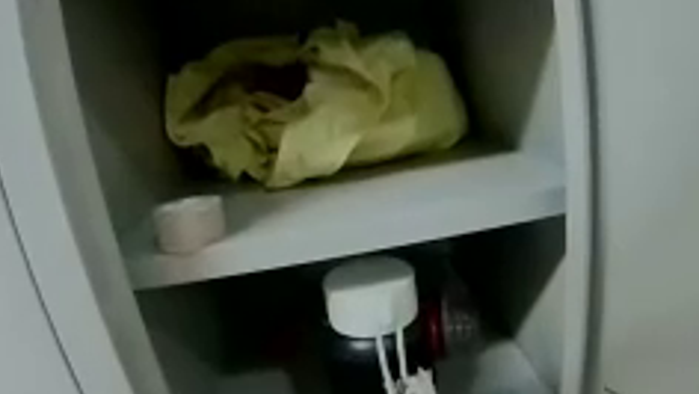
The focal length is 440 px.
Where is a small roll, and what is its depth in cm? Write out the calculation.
Location: (188, 223)
Endpoints: (152, 232), (225, 220)
Apparent size = sqrt((225 - 152)^2 + (232 - 220)^2) = 74 px
True size: about 4.5 cm
Depth = focal length * true size / apparent size = 440 * 4.5 / 74 = 26.8 cm
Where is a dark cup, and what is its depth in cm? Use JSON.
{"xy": [371, 371], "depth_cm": 29.5}
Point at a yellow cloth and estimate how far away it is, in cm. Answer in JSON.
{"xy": [318, 105], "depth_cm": 34.2}
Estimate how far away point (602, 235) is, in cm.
21.7
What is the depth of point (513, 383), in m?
0.39
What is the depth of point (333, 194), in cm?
33.0
